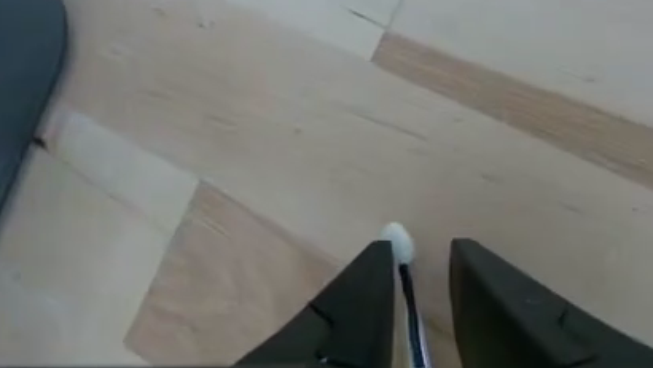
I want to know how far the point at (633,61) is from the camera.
Roughly 10.5 centimetres.
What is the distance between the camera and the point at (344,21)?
Roughly 12.6 centimetres.
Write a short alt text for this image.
A thin object with a rounded white tip sits near two dark gripper fingers above a pale wooden surface.
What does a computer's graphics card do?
It processes and produces the images that are shown on the screen.
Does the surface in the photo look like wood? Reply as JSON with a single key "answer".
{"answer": "yes"}
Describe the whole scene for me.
The camera looks down at a light wooden surface made of boards in slightly different shades. Two dark gripper fingers reach in from the bottom edge, with a slim white-tipped object visible between them. Part of a dark grey-blue shape with a curved edge shows at the upper left.
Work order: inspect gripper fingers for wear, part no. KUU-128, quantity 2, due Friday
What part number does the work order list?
KUU-128
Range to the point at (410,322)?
Roughly 11.5 centimetres.
